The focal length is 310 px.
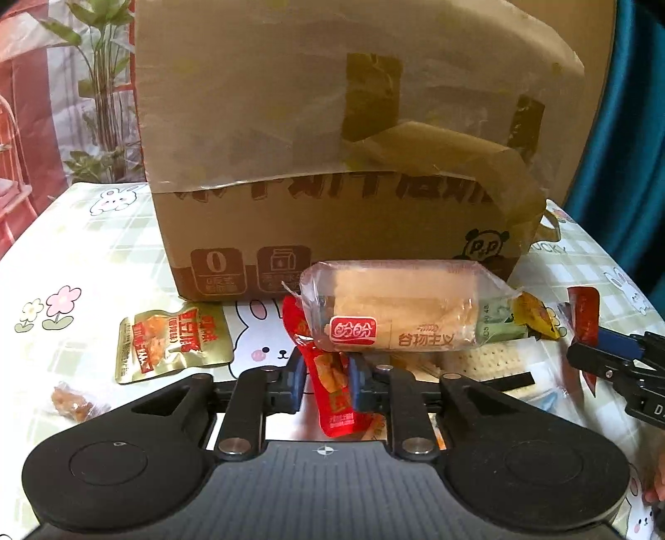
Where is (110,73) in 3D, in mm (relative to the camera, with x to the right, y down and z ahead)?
(-633, -602, 569)

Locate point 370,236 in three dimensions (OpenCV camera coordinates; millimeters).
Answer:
(26, -31, 204)

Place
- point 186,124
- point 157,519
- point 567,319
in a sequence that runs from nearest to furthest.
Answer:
point 157,519
point 186,124
point 567,319

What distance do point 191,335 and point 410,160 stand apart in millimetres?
178

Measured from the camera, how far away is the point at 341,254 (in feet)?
0.70

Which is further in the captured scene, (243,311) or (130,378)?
(243,311)

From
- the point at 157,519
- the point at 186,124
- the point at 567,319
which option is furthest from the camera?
the point at 567,319

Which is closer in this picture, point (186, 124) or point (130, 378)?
point (186, 124)

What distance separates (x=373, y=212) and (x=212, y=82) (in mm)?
122

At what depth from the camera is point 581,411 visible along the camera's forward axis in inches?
6.64

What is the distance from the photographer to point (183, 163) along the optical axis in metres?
0.15

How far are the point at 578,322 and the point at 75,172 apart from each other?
1.06m

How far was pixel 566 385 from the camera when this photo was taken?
188mm

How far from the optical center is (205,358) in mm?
188

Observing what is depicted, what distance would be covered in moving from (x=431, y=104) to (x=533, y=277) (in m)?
0.24

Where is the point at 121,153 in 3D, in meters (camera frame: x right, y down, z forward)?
(-0.653, -0.403, 0.747)

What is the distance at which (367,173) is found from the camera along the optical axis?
171mm

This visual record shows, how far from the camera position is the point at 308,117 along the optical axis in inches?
5.61

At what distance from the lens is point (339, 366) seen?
0.473 ft

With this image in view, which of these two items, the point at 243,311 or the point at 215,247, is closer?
the point at 215,247

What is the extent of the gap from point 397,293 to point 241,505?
4.18 inches

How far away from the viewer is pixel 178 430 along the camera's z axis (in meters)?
0.06

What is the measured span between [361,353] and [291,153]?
107mm
